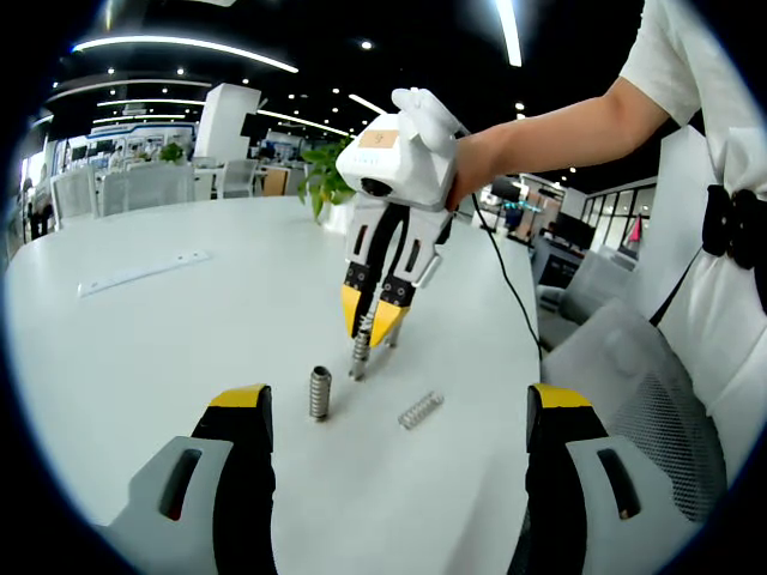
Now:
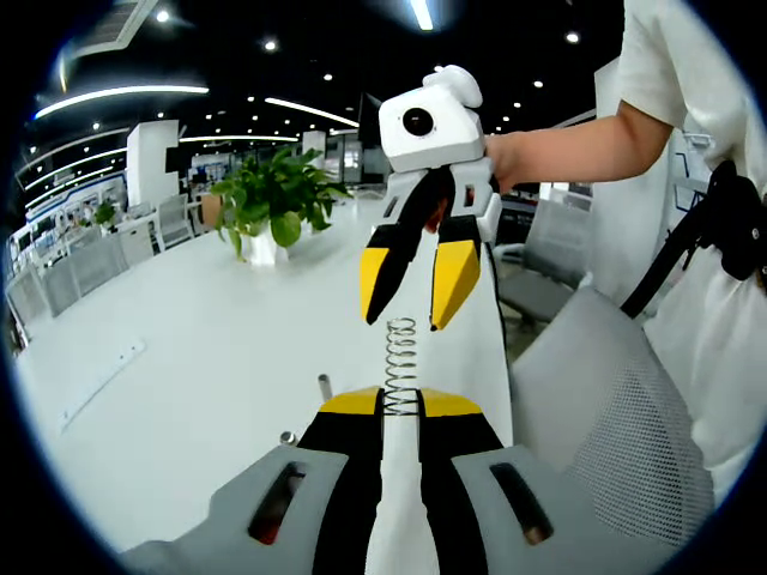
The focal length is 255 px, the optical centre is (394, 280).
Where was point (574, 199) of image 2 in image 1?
[621, 259]
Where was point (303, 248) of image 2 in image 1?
hidden
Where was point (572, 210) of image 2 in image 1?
[616, 268]
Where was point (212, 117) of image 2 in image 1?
[294, 98]
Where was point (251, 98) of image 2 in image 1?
[336, 90]
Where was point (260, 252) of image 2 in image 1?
[336, 220]
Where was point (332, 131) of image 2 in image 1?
hidden
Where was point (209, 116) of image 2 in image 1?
[291, 96]
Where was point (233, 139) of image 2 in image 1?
[308, 125]
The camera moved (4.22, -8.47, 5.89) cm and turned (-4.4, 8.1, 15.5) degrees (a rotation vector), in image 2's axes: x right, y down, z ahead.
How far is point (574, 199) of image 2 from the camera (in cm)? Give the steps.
In image 1: (621, 259)
Lens distortion: too large to triangulate
Depth by eye ~ 146.7 cm
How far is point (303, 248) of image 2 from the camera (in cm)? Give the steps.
In image 1: hidden, so can't triangulate
Depth by eye ~ 74.2 cm
